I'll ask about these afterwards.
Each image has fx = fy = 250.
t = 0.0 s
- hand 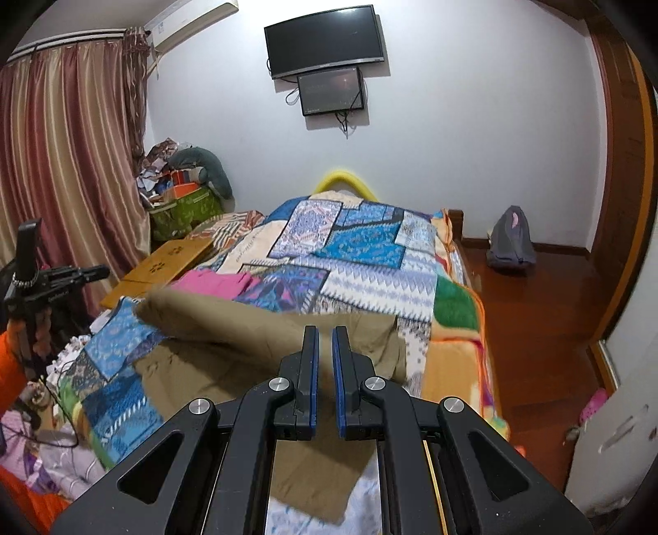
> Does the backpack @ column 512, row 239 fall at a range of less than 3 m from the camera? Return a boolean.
true
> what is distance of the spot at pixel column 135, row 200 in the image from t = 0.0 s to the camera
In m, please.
1.55 m
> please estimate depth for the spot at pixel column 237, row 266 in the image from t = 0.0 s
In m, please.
0.77 m
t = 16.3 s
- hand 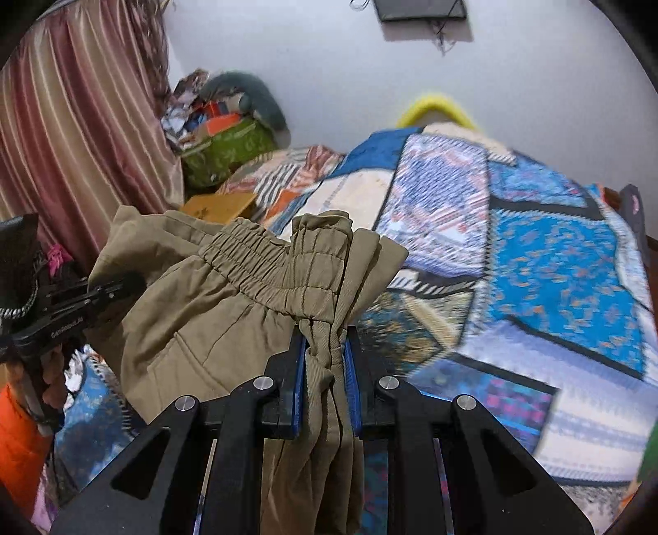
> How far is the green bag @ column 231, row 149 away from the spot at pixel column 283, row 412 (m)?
1.45 m
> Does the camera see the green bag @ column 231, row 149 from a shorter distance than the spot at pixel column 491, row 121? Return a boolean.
false
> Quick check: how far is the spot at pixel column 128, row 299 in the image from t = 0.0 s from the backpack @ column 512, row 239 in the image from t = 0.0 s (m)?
1.82 m
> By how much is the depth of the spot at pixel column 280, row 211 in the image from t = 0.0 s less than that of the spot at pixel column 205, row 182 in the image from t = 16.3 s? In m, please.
0.44 m
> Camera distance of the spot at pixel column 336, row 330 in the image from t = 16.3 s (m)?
0.11 m
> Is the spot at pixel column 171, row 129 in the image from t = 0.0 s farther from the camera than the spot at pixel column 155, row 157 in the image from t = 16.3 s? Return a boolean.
true
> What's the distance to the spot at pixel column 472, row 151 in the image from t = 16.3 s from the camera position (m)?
0.39 m
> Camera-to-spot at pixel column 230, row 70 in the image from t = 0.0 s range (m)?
1.32 m
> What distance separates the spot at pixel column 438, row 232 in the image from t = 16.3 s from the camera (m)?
0.32 m
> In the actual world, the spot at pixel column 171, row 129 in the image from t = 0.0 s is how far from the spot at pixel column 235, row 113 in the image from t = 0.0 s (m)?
0.71 m
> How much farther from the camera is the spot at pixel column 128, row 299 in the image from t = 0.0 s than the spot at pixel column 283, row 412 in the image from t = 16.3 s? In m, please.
0.46 m
